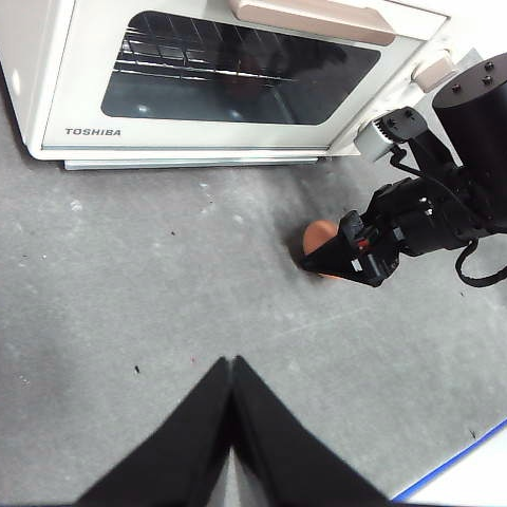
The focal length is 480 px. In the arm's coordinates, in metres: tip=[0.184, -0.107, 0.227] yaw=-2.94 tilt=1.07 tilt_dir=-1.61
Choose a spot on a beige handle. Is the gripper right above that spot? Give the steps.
Beige handle: pixel (327, 18)
Spot straight below the gripper: below the image
Error right in the image: about 0.065 m
Error up in the image: about 0.243 m
Image right, in the arm's axes = (cos(yaw), sin(yaw)) = (cos(-2.94), sin(-2.94)) = (-0.980, -0.200)
Image up, in the arm's axes = (-sin(yaw), cos(yaw)) = (0.200, -0.980)
Move = error right * image right + error up * image up = 0.065 * (-0.980, -0.200) + 0.243 * (0.200, -0.980) = (-0.015, -0.251) m
Goal = tip + move = (0.184, -0.107) + (-0.015, -0.251) = (0.169, -0.358) m
Distance to move = sqrt((-0.015)^2 + (-0.251)^2) = 0.251 m
Lined up (within 0.02 m)? 0.251 >= 0.02, so no
